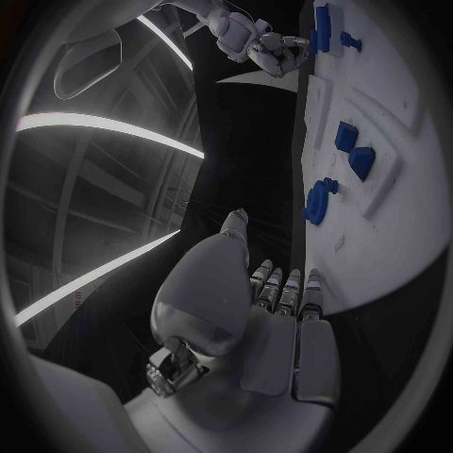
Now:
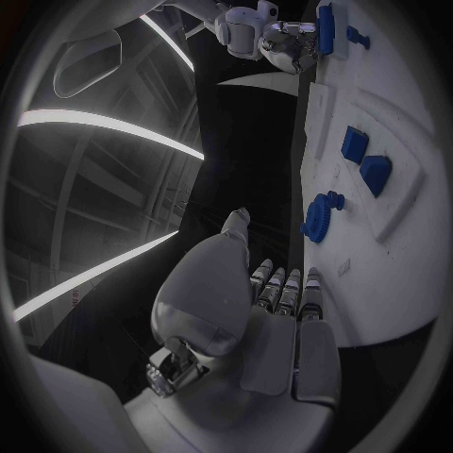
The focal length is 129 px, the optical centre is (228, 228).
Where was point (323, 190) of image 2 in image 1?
[321, 177]
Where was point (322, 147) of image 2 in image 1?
[320, 138]
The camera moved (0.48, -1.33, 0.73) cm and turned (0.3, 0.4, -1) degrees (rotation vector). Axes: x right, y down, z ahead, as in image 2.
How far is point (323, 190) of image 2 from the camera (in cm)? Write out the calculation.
In image 1: (321, 177)
Lens distortion: too large to triangulate
Depth by eye ≈ 15.1 cm
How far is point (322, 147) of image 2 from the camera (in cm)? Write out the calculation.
In image 1: (320, 138)
Lens distortion: too large to triangulate
Depth by eye ≈ 15.1 cm
